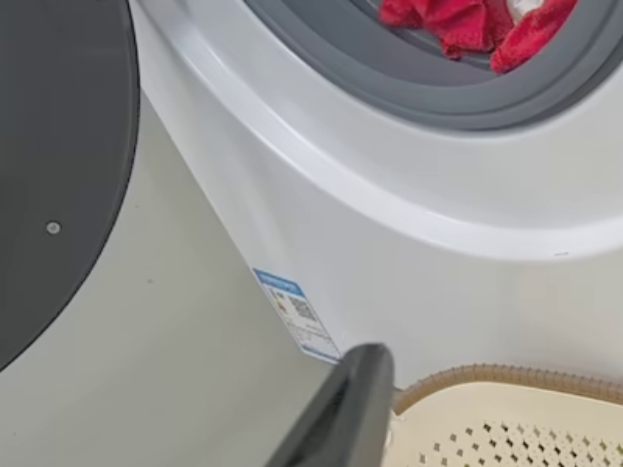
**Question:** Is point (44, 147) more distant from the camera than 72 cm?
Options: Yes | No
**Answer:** No

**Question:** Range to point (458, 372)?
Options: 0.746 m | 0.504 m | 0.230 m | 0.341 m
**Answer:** 0.504 m

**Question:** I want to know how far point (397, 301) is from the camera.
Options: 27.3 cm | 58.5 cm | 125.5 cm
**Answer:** 58.5 cm

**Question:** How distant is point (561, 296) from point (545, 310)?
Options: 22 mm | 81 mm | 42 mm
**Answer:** 22 mm

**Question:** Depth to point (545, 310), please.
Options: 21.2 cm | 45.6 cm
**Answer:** 45.6 cm

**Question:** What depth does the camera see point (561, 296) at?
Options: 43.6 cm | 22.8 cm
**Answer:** 43.6 cm

